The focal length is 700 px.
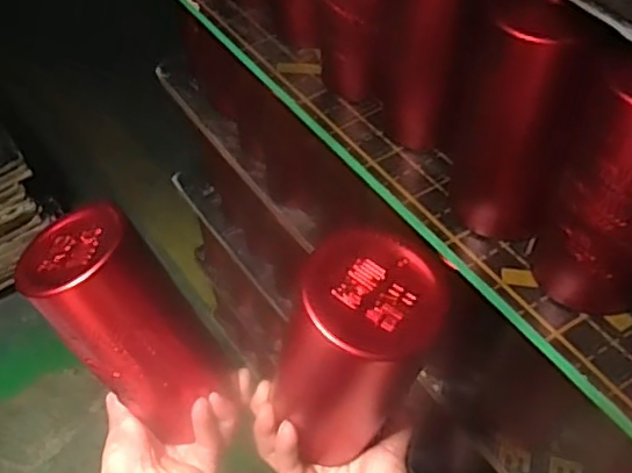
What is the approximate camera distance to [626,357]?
48.7 cm

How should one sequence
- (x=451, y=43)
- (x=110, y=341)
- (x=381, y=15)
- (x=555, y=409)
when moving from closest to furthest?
1. (x=110, y=341)
2. (x=451, y=43)
3. (x=381, y=15)
4. (x=555, y=409)

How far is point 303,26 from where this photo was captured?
2.306 ft

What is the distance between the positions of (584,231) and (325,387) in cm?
19.0

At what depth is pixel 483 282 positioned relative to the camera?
532 millimetres

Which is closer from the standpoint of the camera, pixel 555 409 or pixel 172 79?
pixel 555 409

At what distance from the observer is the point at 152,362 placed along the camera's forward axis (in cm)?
46.0

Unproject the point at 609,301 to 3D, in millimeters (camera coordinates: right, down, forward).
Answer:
(202, 46, 509)

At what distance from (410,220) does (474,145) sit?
7.7cm

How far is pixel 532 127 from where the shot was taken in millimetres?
483

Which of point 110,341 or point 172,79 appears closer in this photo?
point 110,341

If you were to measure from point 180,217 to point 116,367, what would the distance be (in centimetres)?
144.2

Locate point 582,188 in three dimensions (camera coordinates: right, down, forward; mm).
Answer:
(160, -28, 449)

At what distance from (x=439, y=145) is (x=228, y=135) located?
465 mm

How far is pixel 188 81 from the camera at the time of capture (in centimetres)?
105.2

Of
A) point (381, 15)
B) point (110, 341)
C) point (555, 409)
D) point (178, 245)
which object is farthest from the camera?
point (178, 245)

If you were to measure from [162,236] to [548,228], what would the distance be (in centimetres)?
146.7

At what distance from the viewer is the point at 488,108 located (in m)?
0.521

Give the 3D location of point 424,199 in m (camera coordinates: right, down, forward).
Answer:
(0.088, -0.030, 0.593)

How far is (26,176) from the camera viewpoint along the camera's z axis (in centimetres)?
153.9

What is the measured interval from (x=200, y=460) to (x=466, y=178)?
0.967 feet

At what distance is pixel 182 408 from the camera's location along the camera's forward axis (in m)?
0.505

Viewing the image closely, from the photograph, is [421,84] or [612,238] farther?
[421,84]
